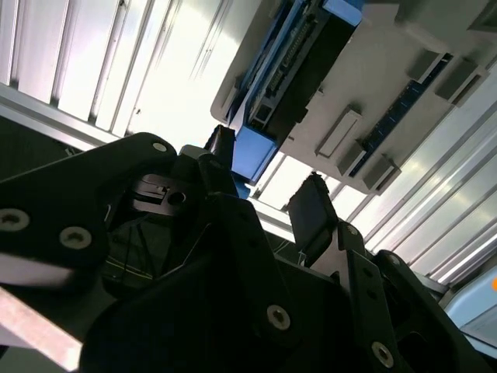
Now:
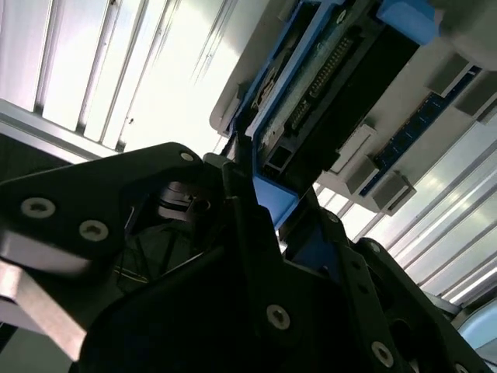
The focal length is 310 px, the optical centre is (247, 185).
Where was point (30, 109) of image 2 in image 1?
[47, 102]
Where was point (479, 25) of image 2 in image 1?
[426, 15]
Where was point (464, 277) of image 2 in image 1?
[451, 256]
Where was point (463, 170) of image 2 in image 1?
[445, 153]
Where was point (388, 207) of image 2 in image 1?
[376, 186]
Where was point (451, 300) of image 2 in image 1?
[439, 280]
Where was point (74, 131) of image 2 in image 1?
[86, 121]
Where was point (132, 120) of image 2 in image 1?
[139, 110]
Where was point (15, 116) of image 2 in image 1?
[33, 108]
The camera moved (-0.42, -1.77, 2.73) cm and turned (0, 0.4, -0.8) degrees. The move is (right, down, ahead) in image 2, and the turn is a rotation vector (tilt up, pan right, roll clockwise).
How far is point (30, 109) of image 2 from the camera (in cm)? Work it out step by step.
Same point in image 1: (47, 102)
Lens distortion: small
With the camera's turn undone = (47, 102) rotated by (0, -0.4, 0.8) degrees = (45, 99)
Shift in x = 45 - 30 = 15 px
Pixels from centre = 45 - 247 = -202 px
Depth = (focal length * move right - pixels from centre * move ahead) / shift = (310 * (-0.42) - (-202) * 2.73) / 15 = (-130.2 - (-551.46)) / 15 = 421.26 / 15 = 28.1 cm
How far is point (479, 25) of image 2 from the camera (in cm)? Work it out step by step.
Same point in image 1: (426, 15)
Lens distortion: small
With the camera's turn undone = (426, 15) rotated by (0, -0.4, 0.8) degrees = (425, 18)
Shift in x = 425 - 479 = -54 px
Pixels from centre = 425 - 247 = 178 px
Depth = (focal length * move right - pixels from centre * move ahead) / shift = (310 * (-0.42) - 178 * 2.73) / (-54) = (-130.2 - 485.94) / (-54) = -616.14 / (-54) = 11.4 cm
